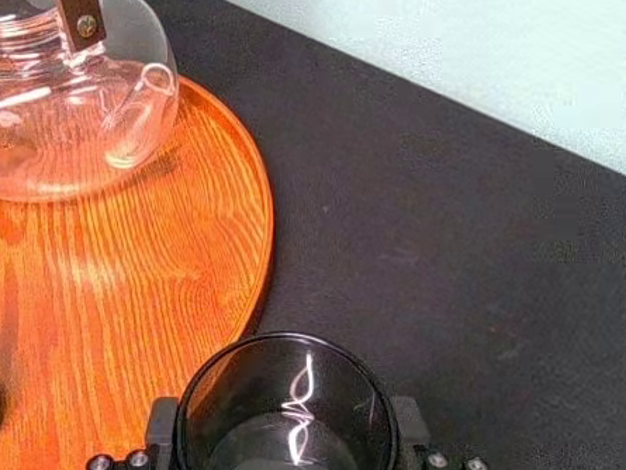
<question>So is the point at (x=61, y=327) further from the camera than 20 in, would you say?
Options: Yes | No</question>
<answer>No</answer>
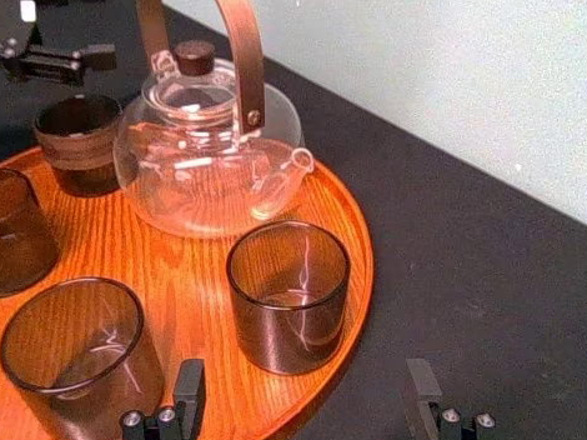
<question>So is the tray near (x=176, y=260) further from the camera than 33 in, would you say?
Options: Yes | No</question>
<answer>No</answer>
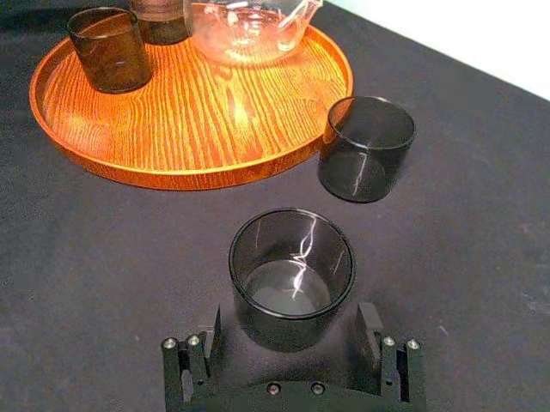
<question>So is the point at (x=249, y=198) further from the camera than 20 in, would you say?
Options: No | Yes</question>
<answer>No</answer>
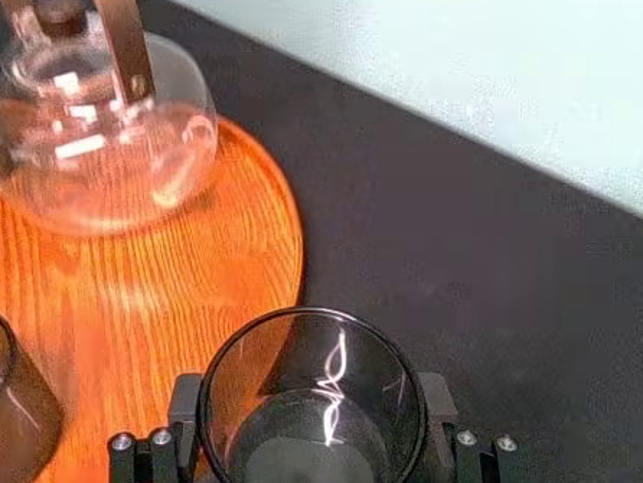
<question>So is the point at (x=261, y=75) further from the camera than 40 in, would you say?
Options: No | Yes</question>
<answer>No</answer>
